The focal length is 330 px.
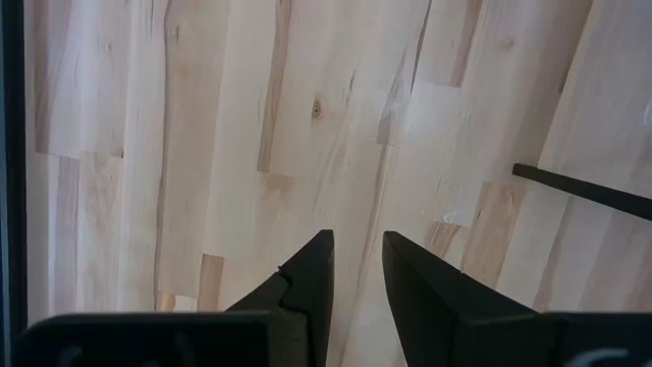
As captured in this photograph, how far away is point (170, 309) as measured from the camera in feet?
1.178

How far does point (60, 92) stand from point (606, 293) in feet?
1.933

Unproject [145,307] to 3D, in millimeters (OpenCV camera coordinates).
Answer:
(-202, 132, 360)

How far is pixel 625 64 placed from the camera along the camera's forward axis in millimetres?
255

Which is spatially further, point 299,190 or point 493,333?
point 299,190

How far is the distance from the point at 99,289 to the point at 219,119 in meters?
0.232

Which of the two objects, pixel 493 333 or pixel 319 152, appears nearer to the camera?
pixel 493 333

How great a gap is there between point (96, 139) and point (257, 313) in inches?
14.61

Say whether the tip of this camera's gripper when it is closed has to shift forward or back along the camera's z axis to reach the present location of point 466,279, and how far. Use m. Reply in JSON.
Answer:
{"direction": "back", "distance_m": 0.039}

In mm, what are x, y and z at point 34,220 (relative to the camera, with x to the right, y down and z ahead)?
(-311, 35, 345)

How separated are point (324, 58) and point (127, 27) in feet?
0.609

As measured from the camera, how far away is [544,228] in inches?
13.01

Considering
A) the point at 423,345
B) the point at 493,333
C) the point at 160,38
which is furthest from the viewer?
the point at 160,38

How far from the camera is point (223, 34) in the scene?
0.303m

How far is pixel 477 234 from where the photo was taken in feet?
1.094

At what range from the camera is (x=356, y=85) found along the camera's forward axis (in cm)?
30.8

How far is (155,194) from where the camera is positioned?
335 mm

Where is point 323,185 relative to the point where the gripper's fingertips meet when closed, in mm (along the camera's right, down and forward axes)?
(-15, -22, 218)

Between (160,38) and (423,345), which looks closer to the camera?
(423,345)

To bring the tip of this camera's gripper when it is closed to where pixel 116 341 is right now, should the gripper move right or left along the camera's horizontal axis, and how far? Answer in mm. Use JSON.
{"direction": "left", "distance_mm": 33}

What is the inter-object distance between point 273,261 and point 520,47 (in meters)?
0.313

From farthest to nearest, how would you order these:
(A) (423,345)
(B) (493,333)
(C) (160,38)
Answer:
1. (C) (160,38)
2. (A) (423,345)
3. (B) (493,333)

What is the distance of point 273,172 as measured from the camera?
32.7 cm

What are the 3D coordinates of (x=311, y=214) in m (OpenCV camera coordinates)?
(-0.018, 0.027, 0.334)

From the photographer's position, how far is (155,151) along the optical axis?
1.070 ft

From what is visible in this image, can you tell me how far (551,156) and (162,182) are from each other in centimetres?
35.9

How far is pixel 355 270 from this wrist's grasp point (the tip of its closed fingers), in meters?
0.245
